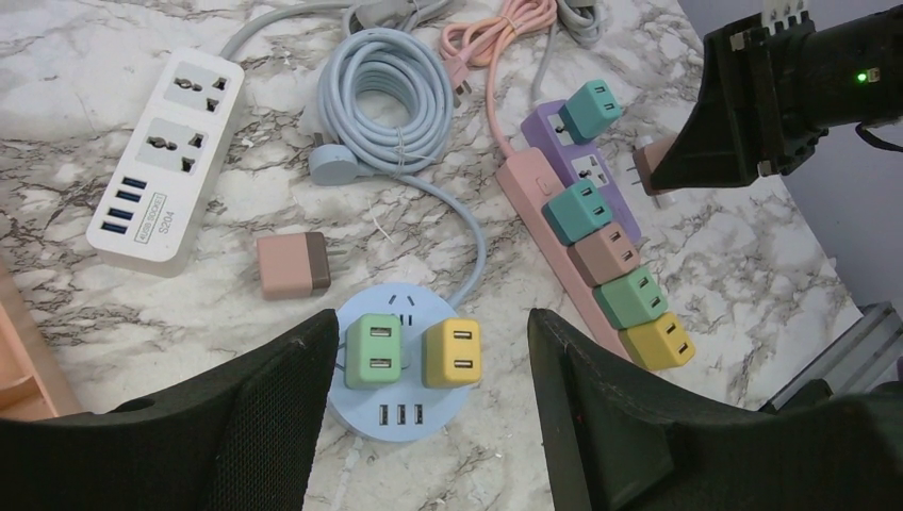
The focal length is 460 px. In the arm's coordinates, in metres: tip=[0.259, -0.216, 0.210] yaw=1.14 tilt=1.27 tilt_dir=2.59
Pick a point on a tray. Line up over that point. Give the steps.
Tray: pixel (21, 362)
Where the gripper would land: (355, 370)
Gap right in the picture ≈ -0.161 m
Gap up in the picture ≈ 0.001 m
Picture right, in the arm's axes = (cos(yaw), sin(yaw)) = (cos(1.14), sin(1.14)) = (0.418, 0.909)
Picture up, in the arm's axes = (-sin(yaw), cos(yaw)) = (-0.909, 0.418)
Move = gap right × picture right + gap up × picture up = -0.161 × (0.418, 0.909) + 0.001 × (-0.909, 0.418) = (-0.068, -0.146) m
Target = tip + move = (0.259, -0.216) + (-0.068, -0.146) = (0.191, -0.362) m
Length of the move = √((-0.068)² + (-0.146)²) = 0.161 m
Lined up already (within 0.02 m)? 0.161 ≥ 0.02, so no
